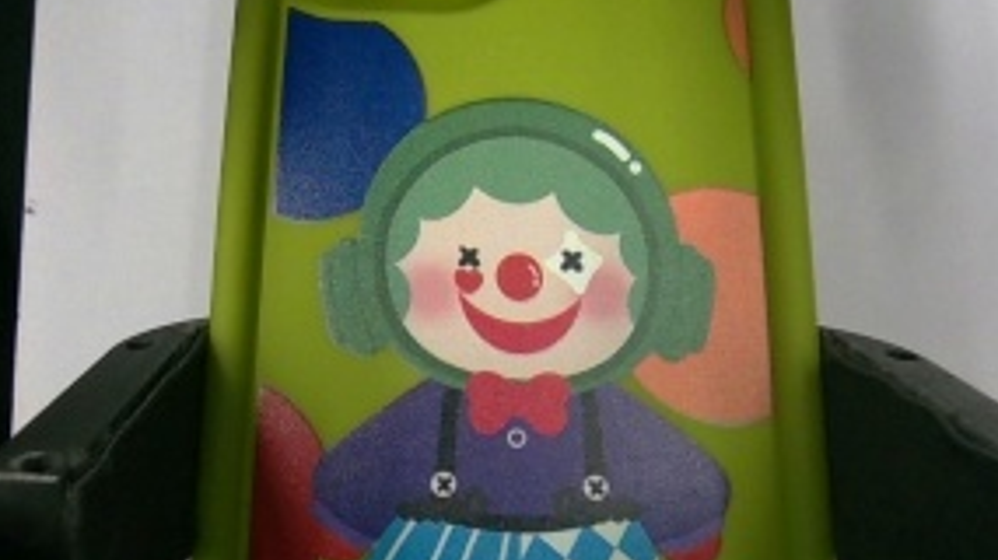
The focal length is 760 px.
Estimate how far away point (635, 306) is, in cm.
8.3
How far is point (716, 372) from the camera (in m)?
0.08
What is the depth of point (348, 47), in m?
0.09
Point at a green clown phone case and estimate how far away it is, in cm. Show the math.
Location: (516, 540)
Endpoints: (215, 308), (810, 308)
Size in pixels = 810 - 215 = 595 px
Physical size ≈ 6.4 cm
Depth = focal length · physical size / size in pixels = 760 · 6.4 / 595 = 8.2 cm
